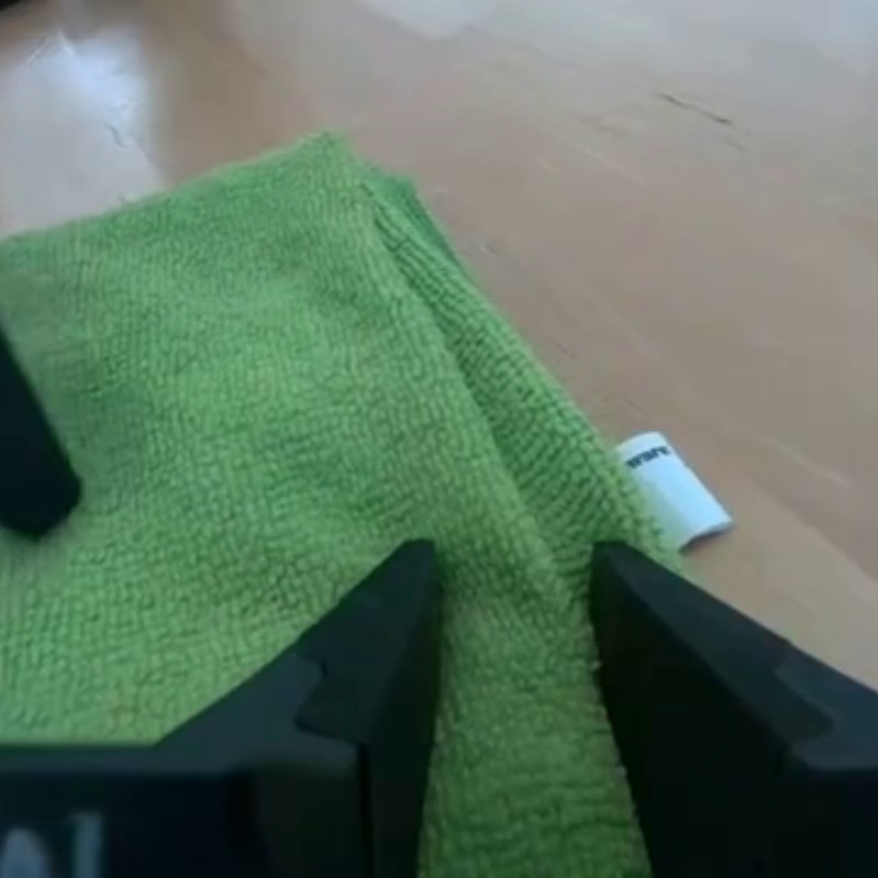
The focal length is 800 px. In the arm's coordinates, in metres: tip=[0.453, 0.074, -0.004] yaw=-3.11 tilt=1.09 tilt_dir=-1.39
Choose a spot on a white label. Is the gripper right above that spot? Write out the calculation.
White label: at (676, 488)
Going straight down, the gripper lands at: (526, 575)
Offset right in the picture ≈ 0.022 m
Offset up in the picture ≈ 0.015 m
Picture right, in the arm's axes = (cos(yaw), sin(yaw)) = (cos(-3.11), sin(-3.11)) = (-1.000, -0.032)
Picture up, in the arm's axes = (-sin(yaw), cos(yaw)) = (0.032, -1.000)
Move = offset right × picture right + offset up × picture up = 0.022 × (-1.000, -0.032) + 0.015 × (0.032, -1.000) = (-0.022, -0.016) m
New position = tip + move = (0.453, 0.074) + (-0.022, -0.016) = (0.431, 0.058) m
Length of the move = √((-0.022)² + (-0.016)²) = 0.027 m
Lined up (within 0.02 m)? 0.027 ≥ 0.02, so no
